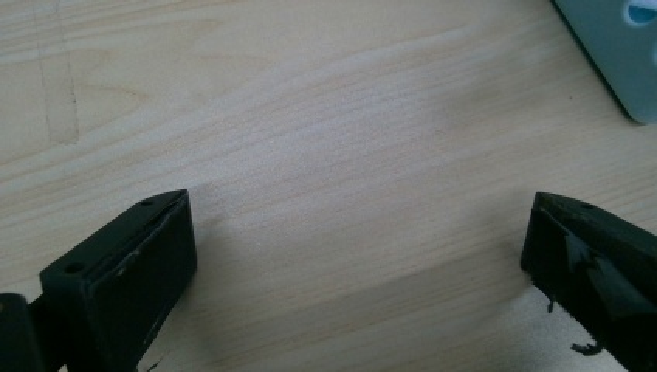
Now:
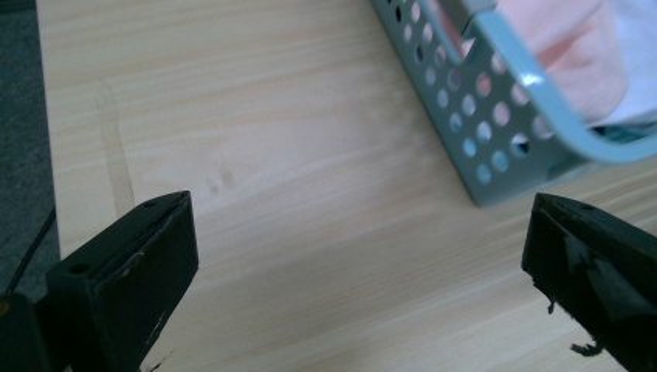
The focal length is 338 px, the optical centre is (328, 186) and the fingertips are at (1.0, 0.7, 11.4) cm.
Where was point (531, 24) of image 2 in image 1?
out of view
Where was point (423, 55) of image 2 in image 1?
out of view
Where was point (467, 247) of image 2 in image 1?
[618, 190]
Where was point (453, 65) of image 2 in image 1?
out of view
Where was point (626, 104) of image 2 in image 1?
out of view
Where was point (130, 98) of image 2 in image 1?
out of view
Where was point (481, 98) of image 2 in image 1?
out of view
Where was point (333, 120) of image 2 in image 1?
out of view
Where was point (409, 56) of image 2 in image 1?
out of view
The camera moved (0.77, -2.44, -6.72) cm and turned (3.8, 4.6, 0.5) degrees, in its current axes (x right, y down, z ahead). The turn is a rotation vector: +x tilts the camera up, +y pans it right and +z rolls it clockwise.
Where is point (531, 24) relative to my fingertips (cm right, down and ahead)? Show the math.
Same point in image 1: out of view, so can't triangulate
Estimated depth ≈ 19.2 cm
Right of the camera ≈ 11.7 cm
Down from the camera ≈ -9.3 cm
Offset = (right, down, depth) - fingertips = (11.7, -9.3, 19.2) - (1.0, 0.7, 11.4) = (10.7, -10.0, 7.8) cm
Between the fingers? no
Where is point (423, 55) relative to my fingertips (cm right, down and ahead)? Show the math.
Same point in image 1: out of view, so can't triangulate
Estimated depth ≈ 18.1 cm
Right of the camera = (x - centre x) × depth / focal length = (423 - 328) × 18.1 / 338 = 5.1 cm
Down from the camera = (y - centre y) × depth / focal length = (55 - 186) × 18.1 / 338 = -7.0 cm
Offset = (right, down, depth) - fingertips = (5.1, -7.0, 18.1) - (1.0, 0.7, 11.4) = (4.1, -7.7, 6.7) cm
Between the fingers? no
